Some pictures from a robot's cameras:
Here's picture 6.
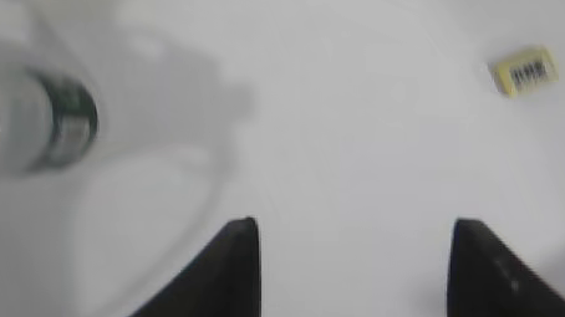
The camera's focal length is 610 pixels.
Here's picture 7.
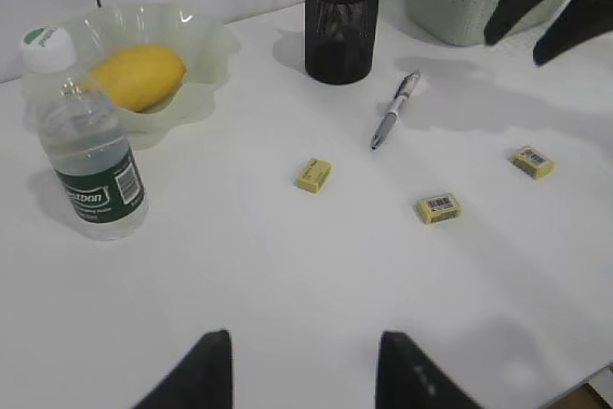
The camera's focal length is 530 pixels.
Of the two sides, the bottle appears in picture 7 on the left.
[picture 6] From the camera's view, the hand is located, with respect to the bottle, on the right.
